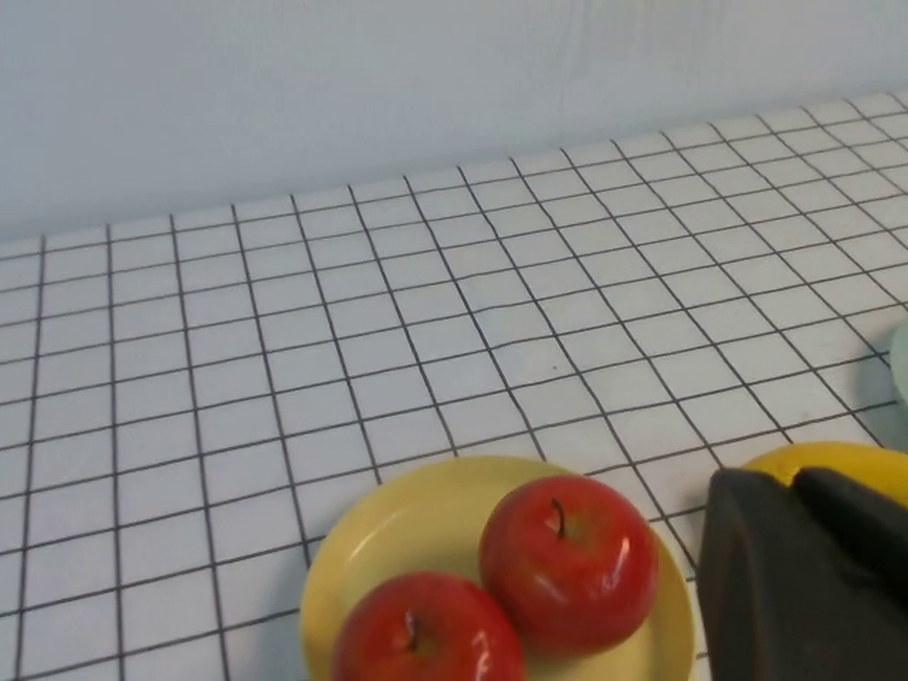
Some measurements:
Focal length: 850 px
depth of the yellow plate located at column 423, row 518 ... 466 mm
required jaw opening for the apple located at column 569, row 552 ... 75 mm
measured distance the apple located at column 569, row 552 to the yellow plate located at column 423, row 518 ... 120 mm
